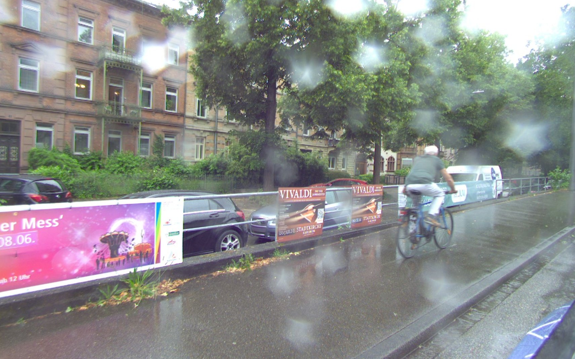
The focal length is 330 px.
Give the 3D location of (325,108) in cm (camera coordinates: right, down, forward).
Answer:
(142, -260, 1279)

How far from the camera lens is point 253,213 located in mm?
8897

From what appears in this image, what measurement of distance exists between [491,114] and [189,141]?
27012mm

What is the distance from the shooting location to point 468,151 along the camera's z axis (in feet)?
127

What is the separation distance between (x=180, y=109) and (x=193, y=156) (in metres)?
3.78

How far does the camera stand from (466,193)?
36.7 feet

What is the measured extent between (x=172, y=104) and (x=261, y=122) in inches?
484

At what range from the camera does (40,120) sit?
1993cm

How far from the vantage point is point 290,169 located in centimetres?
2606

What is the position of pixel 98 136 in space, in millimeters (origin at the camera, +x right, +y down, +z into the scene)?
(-13082, -2832, 22418)

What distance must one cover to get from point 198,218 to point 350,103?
7774 mm

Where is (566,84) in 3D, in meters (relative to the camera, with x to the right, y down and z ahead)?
(23.69, -7.80, 29.59)

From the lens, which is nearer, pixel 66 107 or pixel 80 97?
pixel 66 107

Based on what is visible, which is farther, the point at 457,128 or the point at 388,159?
the point at 388,159

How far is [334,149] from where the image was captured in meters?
41.6

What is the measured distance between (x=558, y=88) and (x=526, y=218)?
28410 millimetres

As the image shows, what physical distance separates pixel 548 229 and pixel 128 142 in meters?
24.0

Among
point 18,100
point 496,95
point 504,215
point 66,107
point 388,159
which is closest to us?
point 504,215

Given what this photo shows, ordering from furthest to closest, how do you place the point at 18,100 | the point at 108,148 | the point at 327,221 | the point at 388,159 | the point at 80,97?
1. the point at 388,159
2. the point at 80,97
3. the point at 108,148
4. the point at 18,100
5. the point at 327,221

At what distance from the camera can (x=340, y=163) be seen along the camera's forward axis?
140 ft

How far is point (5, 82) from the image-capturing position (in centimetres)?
1859

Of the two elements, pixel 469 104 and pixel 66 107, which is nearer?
pixel 66 107

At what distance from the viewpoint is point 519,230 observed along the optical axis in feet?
25.3
